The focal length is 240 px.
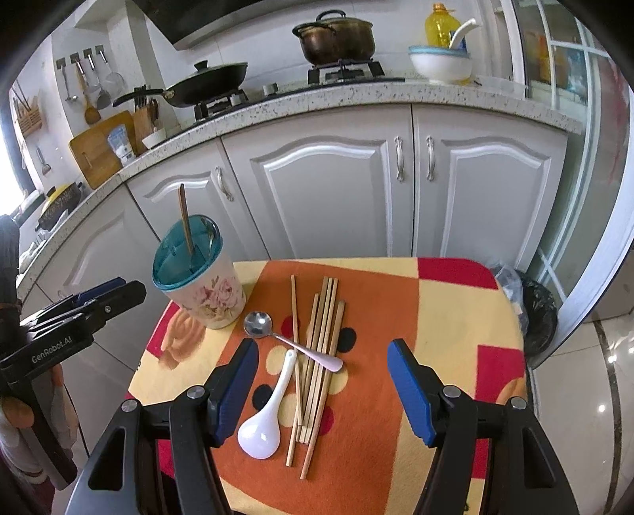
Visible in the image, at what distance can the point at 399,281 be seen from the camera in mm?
348

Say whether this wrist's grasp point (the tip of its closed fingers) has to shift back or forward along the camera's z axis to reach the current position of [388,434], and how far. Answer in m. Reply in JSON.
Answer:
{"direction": "forward", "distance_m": 0.085}

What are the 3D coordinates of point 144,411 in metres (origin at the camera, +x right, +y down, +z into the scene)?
(-0.064, 0.047, 0.063)

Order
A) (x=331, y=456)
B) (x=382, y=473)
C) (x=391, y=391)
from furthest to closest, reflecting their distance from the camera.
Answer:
(x=391, y=391) → (x=331, y=456) → (x=382, y=473)

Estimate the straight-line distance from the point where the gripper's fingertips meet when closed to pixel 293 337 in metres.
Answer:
0.201

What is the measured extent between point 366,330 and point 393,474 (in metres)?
0.183

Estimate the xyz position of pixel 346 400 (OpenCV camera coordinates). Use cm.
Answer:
(3.1, 13.4, 25.1)

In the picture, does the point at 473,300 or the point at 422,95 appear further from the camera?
the point at 422,95

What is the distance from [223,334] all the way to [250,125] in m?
0.452

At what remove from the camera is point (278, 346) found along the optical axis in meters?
0.319

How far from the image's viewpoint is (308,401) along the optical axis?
255 millimetres

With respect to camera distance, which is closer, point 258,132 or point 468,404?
point 468,404

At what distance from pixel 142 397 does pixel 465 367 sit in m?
0.477

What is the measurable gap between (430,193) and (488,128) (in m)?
0.225

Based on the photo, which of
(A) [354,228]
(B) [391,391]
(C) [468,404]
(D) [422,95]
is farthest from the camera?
(A) [354,228]

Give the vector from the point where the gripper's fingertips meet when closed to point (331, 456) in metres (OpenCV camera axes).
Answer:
(0.012, 0.149, 0.080)

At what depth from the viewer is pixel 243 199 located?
62.6 cm

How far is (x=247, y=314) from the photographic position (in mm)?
367

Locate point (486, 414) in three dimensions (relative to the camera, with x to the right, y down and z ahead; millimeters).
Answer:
(59, 48, 62)

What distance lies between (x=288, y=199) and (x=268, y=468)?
57.8 cm

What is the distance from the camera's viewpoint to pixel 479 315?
278mm

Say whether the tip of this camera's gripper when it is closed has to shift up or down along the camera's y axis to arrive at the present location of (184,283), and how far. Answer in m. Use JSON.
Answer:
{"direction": "up", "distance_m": 0.033}

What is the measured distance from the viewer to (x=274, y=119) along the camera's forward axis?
1.451 feet

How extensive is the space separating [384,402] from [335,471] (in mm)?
94

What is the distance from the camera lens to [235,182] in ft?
1.916

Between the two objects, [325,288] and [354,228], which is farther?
[354,228]

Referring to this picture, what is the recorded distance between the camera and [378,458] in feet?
0.651
